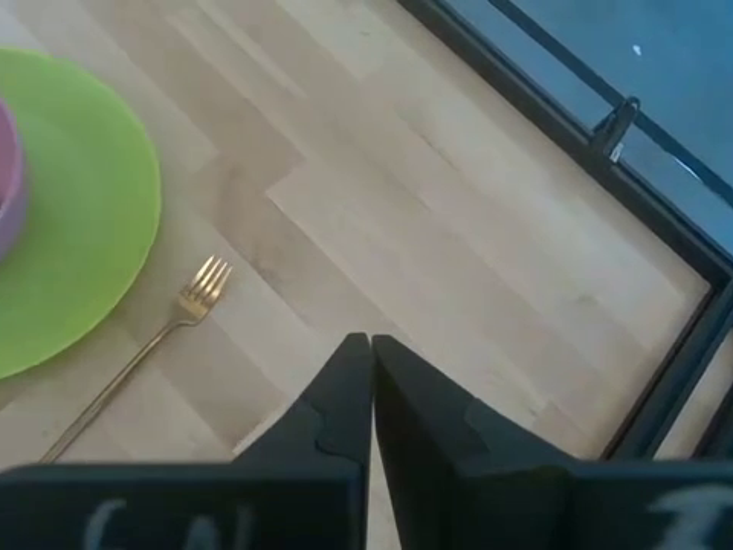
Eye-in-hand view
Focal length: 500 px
Q: Where in the image do you see a fork, and how far from the camera (in centimeters)?
A: column 194, row 303, 33.5 cm
